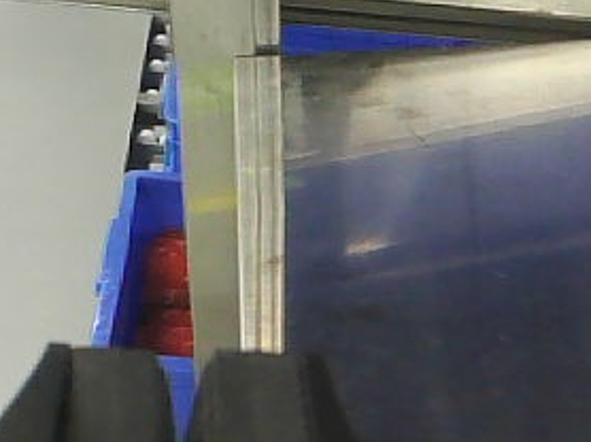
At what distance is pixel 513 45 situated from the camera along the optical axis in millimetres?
638

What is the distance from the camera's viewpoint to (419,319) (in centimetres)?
37.5

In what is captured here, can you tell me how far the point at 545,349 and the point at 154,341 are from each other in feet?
3.15

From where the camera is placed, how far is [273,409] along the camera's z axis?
0.10 metres

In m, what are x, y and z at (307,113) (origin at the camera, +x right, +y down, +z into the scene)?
(0.006, -0.054, 0.532)

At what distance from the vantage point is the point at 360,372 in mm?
359

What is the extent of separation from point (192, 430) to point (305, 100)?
451mm

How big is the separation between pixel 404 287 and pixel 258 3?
0.855 feet

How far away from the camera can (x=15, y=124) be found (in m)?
2.21

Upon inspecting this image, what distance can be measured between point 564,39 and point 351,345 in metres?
0.36

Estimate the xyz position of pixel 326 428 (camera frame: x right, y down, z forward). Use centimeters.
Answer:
(0.3, 1.9, 10.1)

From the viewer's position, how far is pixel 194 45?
60.4 cm

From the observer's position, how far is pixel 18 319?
1.54 metres

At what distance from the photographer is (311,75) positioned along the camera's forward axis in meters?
0.58

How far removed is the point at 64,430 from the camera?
0.323 ft

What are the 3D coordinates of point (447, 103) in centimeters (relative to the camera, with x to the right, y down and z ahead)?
(7.6, -6.0, 54.6)

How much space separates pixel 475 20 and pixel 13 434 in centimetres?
58.3
